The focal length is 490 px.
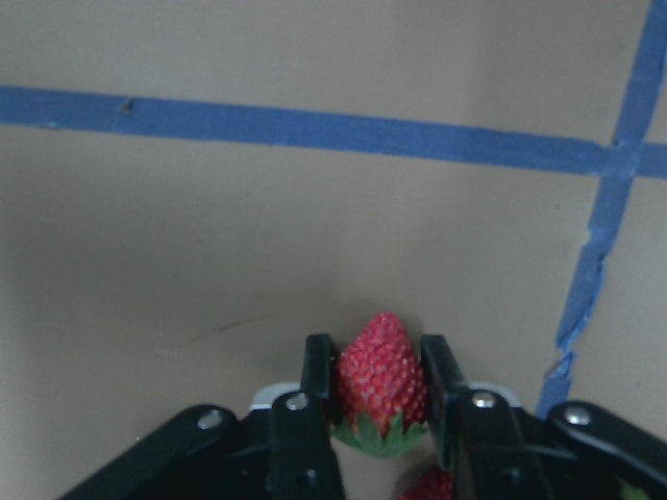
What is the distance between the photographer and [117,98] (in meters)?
0.127

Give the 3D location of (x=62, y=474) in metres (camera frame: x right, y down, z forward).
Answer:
(-0.096, 0.078, 0.167)

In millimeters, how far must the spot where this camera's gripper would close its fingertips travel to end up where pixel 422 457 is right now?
41

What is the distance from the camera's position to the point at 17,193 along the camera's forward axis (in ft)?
0.440

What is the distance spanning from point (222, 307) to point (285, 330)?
0.068ft

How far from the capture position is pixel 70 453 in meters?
0.164

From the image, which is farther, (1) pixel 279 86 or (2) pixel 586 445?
(1) pixel 279 86

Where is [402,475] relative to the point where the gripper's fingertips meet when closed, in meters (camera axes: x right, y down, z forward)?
(0.010, 0.043, 0.016)

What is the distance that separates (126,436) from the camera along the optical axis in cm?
16.3

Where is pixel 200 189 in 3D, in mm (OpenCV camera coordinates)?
(-40, -17, 137)

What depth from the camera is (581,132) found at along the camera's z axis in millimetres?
139

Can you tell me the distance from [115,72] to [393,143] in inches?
2.96

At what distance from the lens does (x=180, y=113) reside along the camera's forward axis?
13.0 cm

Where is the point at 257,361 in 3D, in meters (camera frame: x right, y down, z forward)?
(-0.027, 0.036, 0.157)

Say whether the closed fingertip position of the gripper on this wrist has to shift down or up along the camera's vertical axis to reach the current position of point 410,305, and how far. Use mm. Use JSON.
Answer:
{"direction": "up", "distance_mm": 21}

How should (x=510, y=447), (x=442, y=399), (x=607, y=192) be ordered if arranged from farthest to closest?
(x=607, y=192), (x=442, y=399), (x=510, y=447)

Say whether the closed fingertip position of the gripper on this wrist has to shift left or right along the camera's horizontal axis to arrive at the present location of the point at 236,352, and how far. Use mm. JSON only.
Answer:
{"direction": "left", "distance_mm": 45}

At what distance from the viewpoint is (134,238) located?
0.140 meters

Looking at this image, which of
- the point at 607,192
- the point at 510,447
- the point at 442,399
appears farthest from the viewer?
the point at 607,192

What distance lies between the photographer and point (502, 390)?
6.26 inches

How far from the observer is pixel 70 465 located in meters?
0.165

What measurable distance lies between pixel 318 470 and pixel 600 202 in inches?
4.56

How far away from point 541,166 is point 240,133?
86 mm

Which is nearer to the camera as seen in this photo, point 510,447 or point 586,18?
point 510,447

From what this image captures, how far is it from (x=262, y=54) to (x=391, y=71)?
0.034 m

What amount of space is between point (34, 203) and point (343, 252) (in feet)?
0.288
